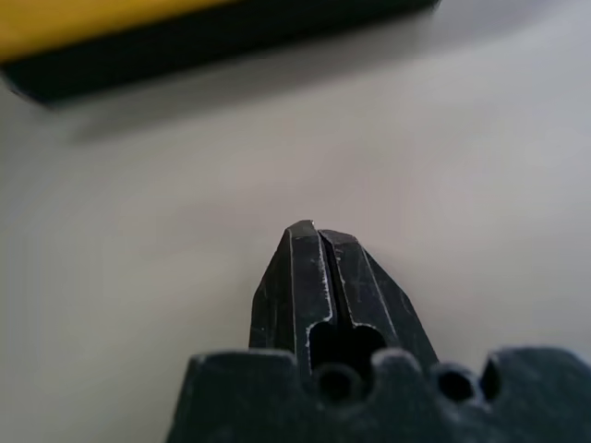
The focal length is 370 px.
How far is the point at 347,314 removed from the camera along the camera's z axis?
0.198ft

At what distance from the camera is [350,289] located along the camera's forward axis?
2.55 inches

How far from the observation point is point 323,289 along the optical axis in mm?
64

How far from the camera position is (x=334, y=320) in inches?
2.35

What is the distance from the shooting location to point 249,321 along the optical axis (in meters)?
0.07

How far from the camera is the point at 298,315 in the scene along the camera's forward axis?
0.06 m

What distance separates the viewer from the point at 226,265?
7.4cm

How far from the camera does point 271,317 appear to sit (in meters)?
0.06

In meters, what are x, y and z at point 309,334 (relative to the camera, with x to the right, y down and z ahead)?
(0.003, 0.017, 0.056)

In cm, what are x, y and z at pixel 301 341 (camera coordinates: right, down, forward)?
(0.2, 1.8, 5.4)

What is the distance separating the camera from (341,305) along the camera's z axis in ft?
0.20
